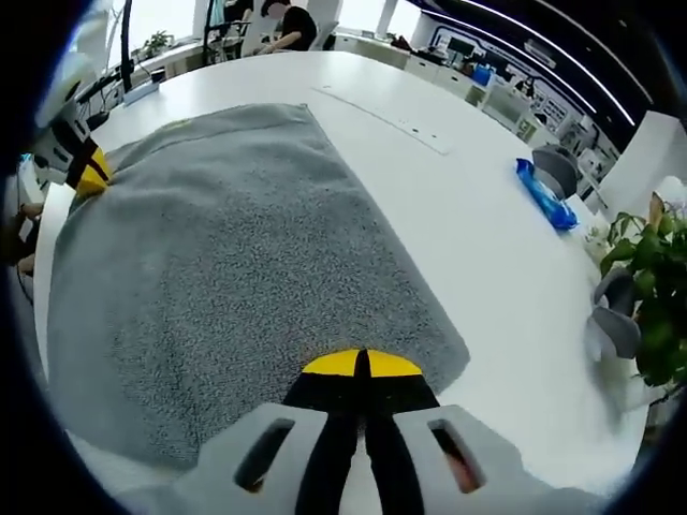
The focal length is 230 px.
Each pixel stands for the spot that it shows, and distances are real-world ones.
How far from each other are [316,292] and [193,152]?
19.8 cm

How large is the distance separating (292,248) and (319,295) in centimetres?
3.6

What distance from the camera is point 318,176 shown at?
0.600ft

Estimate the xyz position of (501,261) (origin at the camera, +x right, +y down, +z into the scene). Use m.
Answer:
(0.148, 0.010, 0.196)

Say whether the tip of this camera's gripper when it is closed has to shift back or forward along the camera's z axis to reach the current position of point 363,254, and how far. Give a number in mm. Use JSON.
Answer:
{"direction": "forward", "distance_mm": 21}

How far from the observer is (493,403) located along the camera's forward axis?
115mm

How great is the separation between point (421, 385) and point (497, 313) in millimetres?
127

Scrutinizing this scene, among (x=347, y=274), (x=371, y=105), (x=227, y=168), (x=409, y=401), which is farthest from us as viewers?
(x=371, y=105)

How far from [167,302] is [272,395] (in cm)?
8.5

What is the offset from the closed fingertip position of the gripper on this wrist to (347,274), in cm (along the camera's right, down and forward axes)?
(-1.6, -4.1, 1.1)

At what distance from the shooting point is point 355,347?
0.378ft

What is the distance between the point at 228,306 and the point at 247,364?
0.115ft

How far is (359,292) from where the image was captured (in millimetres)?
134

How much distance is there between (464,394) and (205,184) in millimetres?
254

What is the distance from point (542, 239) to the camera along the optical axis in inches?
9.74

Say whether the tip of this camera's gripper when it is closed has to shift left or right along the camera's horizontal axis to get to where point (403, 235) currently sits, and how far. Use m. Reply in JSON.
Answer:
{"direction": "right", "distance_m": 0.027}

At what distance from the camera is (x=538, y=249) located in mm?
230

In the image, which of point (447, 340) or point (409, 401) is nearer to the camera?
point (409, 401)

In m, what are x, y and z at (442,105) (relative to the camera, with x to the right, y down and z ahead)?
(0.227, -0.377, 0.470)

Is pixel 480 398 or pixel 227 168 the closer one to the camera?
pixel 480 398

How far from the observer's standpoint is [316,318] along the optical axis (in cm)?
12.1

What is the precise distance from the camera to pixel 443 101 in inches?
19.97

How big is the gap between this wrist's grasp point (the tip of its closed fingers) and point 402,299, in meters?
0.032

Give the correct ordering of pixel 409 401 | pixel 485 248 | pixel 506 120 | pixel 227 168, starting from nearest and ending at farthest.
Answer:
pixel 409 401 → pixel 227 168 → pixel 485 248 → pixel 506 120

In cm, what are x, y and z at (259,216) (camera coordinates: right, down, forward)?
(-6.8, -2.5, 14.9)

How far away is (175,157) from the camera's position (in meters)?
0.168

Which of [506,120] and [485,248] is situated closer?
[485,248]
